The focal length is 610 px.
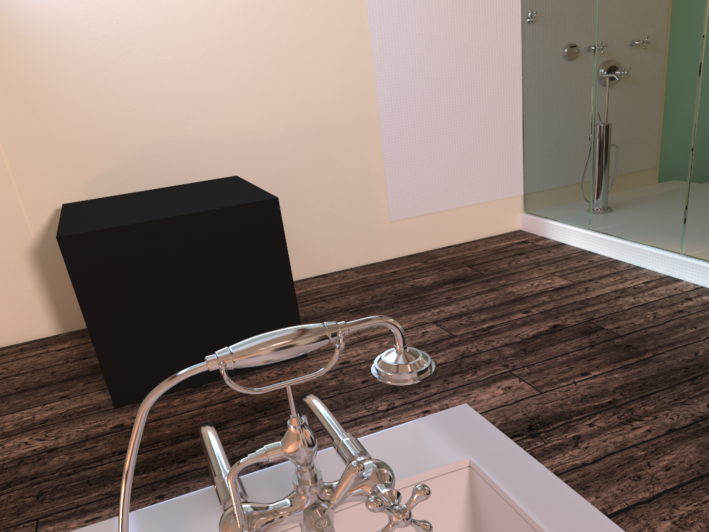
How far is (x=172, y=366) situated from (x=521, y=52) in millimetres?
3039

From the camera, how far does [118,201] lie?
9.51 feet

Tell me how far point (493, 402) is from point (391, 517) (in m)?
1.77

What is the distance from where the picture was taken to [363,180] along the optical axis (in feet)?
12.8

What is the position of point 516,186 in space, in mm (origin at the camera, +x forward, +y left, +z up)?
(4373, -1152, 740)

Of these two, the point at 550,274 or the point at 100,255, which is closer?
the point at 100,255

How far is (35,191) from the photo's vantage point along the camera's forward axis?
321cm

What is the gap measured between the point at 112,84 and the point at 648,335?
2910 mm

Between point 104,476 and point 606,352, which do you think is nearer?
point 104,476

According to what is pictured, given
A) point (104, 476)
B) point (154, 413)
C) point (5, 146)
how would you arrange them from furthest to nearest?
point (5, 146)
point (154, 413)
point (104, 476)

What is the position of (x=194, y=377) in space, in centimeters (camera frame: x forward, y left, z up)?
(271, 71, -38)

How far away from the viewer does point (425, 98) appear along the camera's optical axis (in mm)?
3902

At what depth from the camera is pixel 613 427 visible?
213 cm

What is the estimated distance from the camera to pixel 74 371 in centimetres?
301

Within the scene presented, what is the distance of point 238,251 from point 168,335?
462mm

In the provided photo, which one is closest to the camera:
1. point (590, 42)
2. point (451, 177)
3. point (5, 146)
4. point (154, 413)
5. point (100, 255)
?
point (100, 255)

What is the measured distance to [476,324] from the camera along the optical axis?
303cm

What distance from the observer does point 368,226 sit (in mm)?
4024

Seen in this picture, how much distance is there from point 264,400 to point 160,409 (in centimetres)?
44

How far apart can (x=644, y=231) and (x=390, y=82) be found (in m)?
1.74

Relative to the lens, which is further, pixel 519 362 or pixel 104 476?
pixel 519 362

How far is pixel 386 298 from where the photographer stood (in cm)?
349

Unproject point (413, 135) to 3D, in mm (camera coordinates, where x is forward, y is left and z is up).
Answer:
(3944, -381, 997)
